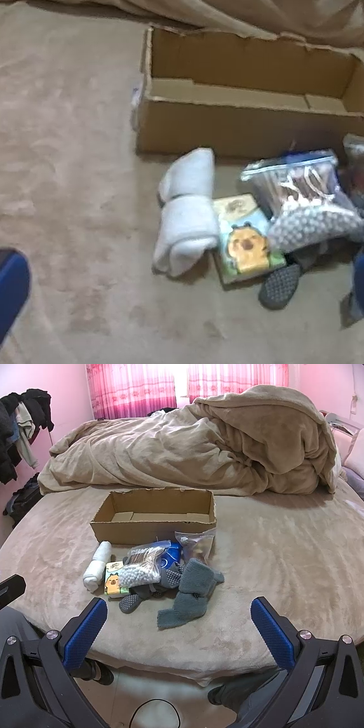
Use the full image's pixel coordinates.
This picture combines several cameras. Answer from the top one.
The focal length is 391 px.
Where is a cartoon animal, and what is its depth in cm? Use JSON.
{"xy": [246, 243], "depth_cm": 28.0}
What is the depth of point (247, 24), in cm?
52.5
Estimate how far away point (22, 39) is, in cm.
46.9
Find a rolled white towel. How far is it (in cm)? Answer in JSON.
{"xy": [186, 221], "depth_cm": 26.7}
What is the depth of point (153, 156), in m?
0.356
